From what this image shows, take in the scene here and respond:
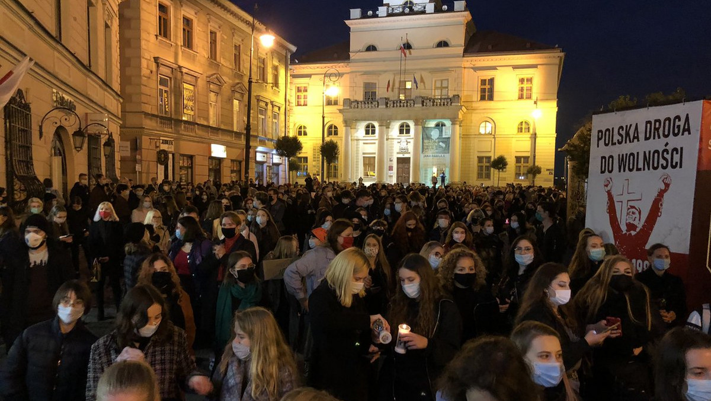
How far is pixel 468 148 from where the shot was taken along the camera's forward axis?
47969 millimetres

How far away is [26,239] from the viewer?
532cm

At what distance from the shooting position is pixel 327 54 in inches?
2165

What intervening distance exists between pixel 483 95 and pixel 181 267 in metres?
45.5

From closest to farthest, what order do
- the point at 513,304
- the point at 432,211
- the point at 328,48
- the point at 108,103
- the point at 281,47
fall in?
1. the point at 513,304
2. the point at 432,211
3. the point at 108,103
4. the point at 281,47
5. the point at 328,48

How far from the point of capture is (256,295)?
500cm

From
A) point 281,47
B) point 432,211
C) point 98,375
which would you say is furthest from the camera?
point 281,47

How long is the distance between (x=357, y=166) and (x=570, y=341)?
150ft

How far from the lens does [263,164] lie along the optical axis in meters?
39.2

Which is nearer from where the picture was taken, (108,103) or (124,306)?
(124,306)

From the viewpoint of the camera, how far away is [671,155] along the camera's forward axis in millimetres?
6727

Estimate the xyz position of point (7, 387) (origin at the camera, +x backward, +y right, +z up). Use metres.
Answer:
(-3.37, -2.52, -1.35)

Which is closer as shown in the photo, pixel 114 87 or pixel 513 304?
pixel 513 304

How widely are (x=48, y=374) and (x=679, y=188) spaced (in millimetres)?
7675

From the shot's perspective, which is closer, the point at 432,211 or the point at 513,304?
the point at 513,304

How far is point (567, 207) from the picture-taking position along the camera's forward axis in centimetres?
1540

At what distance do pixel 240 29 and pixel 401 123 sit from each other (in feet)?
62.0

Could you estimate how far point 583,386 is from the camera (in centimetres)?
409

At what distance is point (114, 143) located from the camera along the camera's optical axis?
19.6 meters

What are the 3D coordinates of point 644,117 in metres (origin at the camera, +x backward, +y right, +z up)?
(-7.29, 4.52, 1.29)

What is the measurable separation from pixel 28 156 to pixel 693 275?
43.9 feet

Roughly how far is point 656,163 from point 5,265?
28.6 feet

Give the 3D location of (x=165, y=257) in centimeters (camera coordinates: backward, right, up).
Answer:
(-477, -194, -59)
